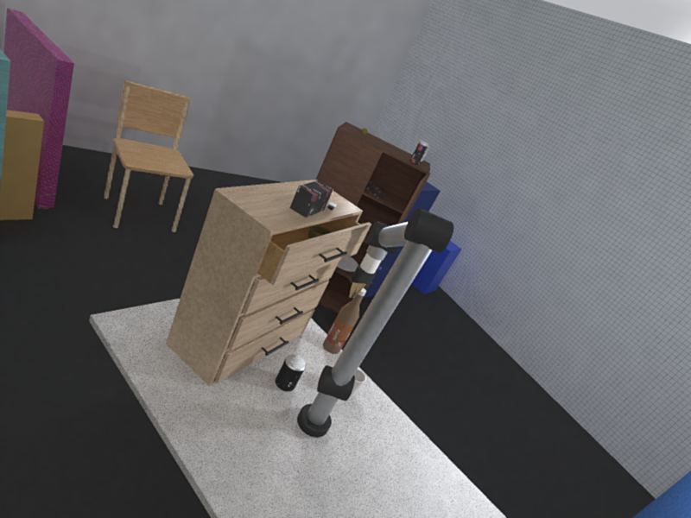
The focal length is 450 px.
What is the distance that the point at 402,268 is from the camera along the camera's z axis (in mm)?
1117

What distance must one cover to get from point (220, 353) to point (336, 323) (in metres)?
0.525

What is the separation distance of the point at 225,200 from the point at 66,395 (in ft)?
4.203

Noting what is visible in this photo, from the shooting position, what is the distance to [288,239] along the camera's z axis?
1.463m

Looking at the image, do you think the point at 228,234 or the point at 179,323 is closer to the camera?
the point at 228,234

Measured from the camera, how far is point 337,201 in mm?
1539

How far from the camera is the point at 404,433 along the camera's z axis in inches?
62.45

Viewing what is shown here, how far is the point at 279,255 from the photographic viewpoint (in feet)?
3.863

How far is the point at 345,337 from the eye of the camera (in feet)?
5.773

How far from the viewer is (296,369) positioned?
57.80 inches

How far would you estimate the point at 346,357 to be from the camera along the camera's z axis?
4.198ft

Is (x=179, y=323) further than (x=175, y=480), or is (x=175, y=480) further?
(x=175, y=480)

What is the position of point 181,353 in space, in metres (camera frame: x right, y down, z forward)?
(-0.526, 0.304, 1.439)

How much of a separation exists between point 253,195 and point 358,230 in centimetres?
36.5

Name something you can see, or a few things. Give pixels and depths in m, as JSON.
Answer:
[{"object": "bottle", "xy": [343, 325], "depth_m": 1.723}, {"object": "box", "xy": [311, 198], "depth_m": 1.287}, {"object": "can", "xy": [290, 372], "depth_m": 1.472}]

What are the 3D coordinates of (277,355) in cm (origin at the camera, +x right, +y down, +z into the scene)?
(-25.0, 35.5, 164.9)

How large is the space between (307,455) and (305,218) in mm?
707

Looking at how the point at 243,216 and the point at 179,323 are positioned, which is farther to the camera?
the point at 179,323
